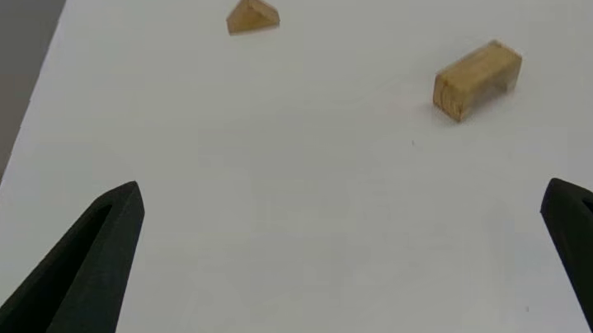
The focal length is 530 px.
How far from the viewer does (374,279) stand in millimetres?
330

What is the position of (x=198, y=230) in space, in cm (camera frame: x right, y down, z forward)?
(-6.8, 4.5, 37.1)

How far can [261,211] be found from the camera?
14.74 inches

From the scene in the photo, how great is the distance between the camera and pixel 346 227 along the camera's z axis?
358 mm

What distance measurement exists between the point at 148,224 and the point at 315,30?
236mm

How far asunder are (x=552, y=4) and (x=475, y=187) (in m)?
0.222

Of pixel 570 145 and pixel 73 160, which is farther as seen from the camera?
pixel 73 160

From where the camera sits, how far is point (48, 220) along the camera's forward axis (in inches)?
15.44

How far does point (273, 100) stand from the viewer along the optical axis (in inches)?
17.50

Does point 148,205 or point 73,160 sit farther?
point 73,160

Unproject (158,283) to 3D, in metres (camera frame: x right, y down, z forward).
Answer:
(-0.091, 0.078, 0.347)

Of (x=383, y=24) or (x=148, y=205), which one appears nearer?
(x=148, y=205)

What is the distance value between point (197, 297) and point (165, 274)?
1.16 inches

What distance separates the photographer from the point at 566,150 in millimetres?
377

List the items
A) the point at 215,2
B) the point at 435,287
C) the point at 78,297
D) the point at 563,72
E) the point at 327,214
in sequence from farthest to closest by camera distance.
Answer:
the point at 215,2, the point at 563,72, the point at 327,214, the point at 435,287, the point at 78,297

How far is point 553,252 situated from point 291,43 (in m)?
0.284

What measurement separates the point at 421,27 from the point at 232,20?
172 mm

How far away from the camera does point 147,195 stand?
397 mm

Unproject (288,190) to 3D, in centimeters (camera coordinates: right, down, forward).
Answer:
(-0.6, 1.8, 38.3)

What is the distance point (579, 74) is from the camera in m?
0.422

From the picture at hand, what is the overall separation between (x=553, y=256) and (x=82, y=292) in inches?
12.26

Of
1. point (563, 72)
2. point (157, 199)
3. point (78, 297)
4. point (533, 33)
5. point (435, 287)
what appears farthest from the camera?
point (533, 33)

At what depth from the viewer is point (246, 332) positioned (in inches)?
12.50
